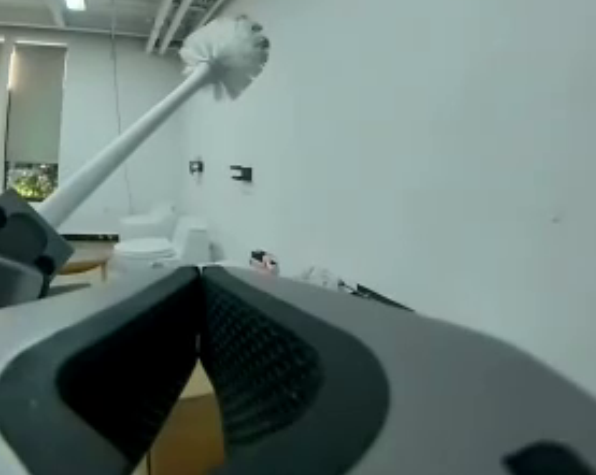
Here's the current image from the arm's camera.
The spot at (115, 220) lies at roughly three hundred fifty-eight centimetres from the camera.
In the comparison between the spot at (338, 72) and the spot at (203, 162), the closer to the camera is the spot at (338, 72).
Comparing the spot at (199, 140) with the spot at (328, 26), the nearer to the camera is the spot at (328, 26).
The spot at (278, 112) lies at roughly one hundred seventy-five centimetres from the camera.
